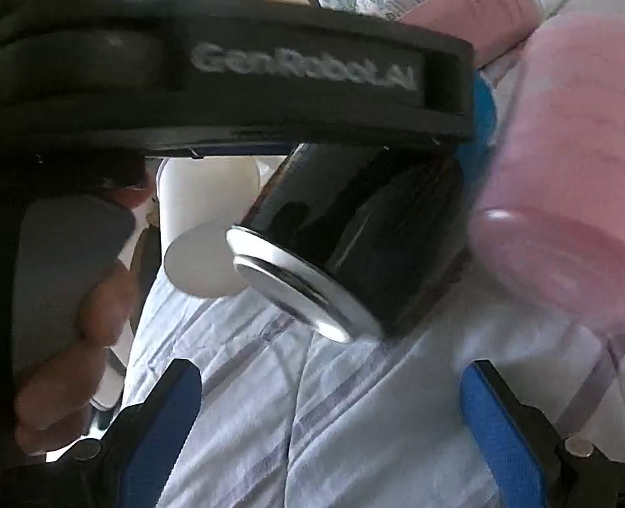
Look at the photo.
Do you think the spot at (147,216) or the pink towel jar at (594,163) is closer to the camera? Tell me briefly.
Pretty sure it's the pink towel jar at (594,163).
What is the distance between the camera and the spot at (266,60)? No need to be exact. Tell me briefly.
The depth is 5 centimeters.
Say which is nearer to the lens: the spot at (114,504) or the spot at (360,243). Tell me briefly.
It looks like the spot at (114,504) is nearer.
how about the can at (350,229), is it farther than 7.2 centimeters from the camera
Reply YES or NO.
YES.
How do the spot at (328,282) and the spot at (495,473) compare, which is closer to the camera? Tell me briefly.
The closer one is the spot at (495,473).
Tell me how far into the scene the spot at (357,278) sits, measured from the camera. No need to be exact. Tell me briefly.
11 centimeters or so.
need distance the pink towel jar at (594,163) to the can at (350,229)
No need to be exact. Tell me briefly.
Approximately 6 centimeters.
